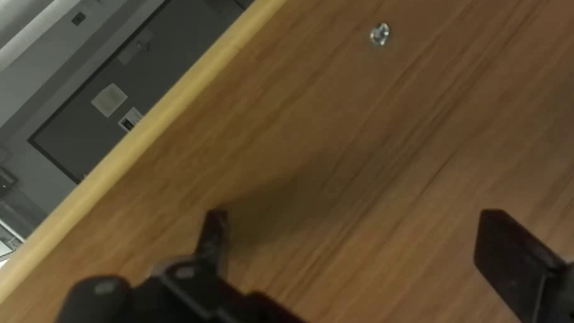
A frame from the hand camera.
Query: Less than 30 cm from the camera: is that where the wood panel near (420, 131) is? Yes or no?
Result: Yes
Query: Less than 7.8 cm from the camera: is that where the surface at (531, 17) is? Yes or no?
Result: No
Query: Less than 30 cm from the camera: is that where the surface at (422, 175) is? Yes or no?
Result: Yes
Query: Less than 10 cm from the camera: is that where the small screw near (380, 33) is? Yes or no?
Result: No
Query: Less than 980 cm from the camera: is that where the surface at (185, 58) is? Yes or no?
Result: Yes
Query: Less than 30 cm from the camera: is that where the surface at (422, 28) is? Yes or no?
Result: Yes
